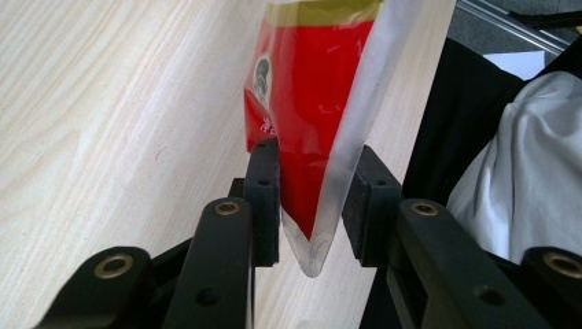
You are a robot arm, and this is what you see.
(1) what depth is the surface at (335, 163) at
[m]
Solution: 0.081
(2) I'd like to know how much farther the surface at (227, 84) is than the surface at (379, 74) from where the camera is. [m]
Solution: 0.169
(3) Please tell me the depth of the surface at (268, 165) as seen from the camera. [m]
Solution: 0.095
(4) Which is the more faraway one, the surface at (544, 135) or the surface at (228, 255)?
Solution: surface at (544, 135)
(5) Let me know whether the surface at (91, 230) is farther from the camera than 0.095 metres. Return a boolean.
Solution: true
(6) How far would I have to move to get from the surface at (379, 74) to the surface at (228, 255) in a straight line (m)?
Solution: 0.052
(7) What's the distance between the surface at (335, 163) and the surface at (268, 165) (m)?
Solution: 0.024
